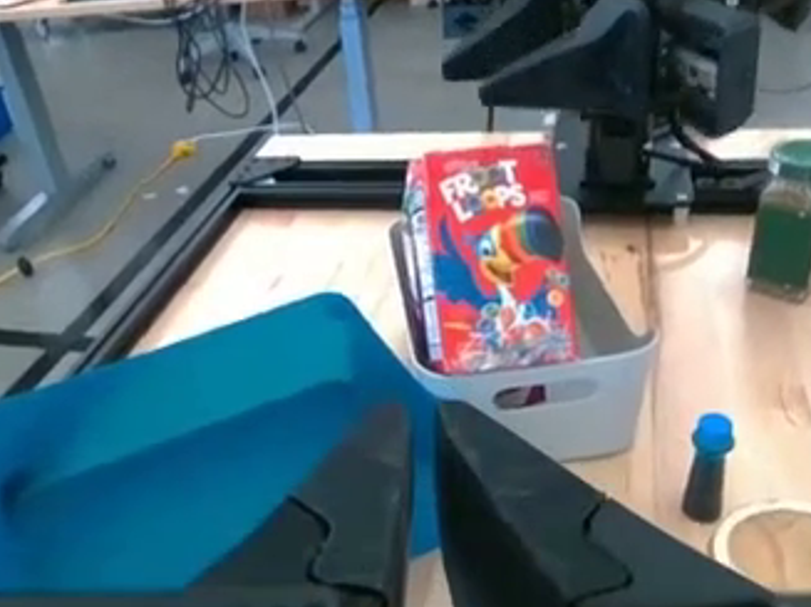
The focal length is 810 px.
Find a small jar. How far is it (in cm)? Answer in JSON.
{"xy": [797, 209], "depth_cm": 54.3}
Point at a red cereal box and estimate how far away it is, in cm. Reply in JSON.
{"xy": [482, 199], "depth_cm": 43.0}
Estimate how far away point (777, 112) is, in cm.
284.5
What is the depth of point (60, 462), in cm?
52.3
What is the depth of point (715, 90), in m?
0.345
